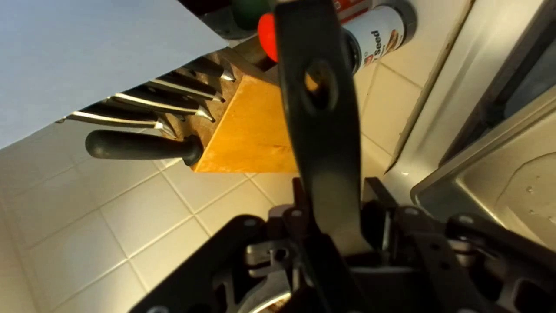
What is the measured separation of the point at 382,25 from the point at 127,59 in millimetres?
206

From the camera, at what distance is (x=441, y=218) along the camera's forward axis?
1.121 feet

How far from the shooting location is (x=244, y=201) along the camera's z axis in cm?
57.2

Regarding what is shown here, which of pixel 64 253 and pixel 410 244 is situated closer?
pixel 410 244

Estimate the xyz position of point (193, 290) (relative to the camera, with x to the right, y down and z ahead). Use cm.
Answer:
(-2.4, 3.6, 8.7)

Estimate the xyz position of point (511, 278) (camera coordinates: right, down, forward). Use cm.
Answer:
(7.4, 3.8, 10.2)

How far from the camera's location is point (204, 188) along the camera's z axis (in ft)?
1.920

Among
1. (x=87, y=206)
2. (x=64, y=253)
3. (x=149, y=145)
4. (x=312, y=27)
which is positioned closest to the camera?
(x=312, y=27)

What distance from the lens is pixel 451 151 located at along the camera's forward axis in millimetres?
357

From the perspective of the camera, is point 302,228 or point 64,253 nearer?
point 302,228

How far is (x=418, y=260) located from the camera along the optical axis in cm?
9.2

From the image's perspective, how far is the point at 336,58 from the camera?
0.109m

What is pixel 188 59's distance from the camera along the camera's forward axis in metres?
0.198

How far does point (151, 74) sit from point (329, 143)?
126 mm

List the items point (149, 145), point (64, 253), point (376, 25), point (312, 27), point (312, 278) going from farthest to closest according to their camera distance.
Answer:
point (64, 253), point (149, 145), point (376, 25), point (312, 27), point (312, 278)

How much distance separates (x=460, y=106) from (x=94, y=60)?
0.318 metres

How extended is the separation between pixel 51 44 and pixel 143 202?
411mm

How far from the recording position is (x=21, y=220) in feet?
1.757

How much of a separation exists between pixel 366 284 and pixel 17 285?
21.76 inches

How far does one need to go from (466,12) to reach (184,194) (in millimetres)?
489

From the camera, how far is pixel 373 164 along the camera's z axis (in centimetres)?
46.7

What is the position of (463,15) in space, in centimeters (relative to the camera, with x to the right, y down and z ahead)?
(15.4, -12.1, 26.8)
